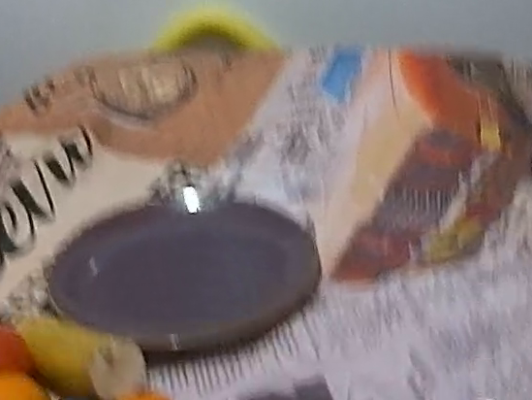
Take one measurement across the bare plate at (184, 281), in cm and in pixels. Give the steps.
Physical size ≈ 19.3 cm
Edges: (46, 287), (321, 270)
Apparent size = √((321 − 46)² + (287 − 270)²) = 276 px
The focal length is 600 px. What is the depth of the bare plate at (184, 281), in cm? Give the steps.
Distance from the camera = focal length × physical size ÷ apparent size = 600 × 19.3 ÷ 276 = 42.0 cm
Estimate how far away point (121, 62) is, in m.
0.748
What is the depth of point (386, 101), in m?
0.627
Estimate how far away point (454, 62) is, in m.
0.694
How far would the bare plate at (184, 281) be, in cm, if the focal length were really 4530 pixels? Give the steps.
Distance from the camera = focal length × physical size ÷ apparent size = 4530 × 19.3 ÷ 276 = 316.8 cm
